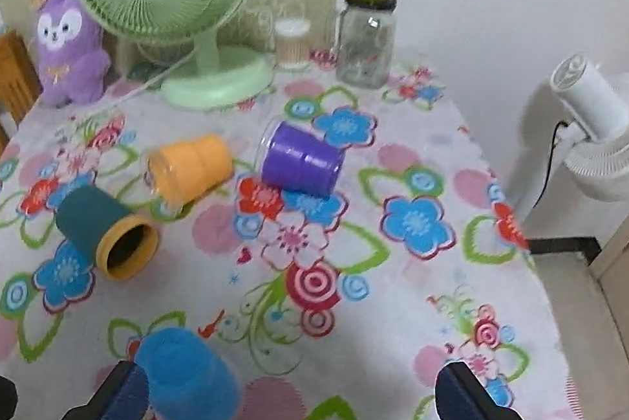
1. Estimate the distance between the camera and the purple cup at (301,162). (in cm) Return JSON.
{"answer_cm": 38.6}
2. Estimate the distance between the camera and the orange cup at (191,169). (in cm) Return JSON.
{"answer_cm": 38.3}
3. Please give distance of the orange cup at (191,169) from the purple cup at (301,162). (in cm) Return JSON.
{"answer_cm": 11.0}
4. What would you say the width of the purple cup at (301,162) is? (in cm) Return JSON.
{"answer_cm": 7.5}
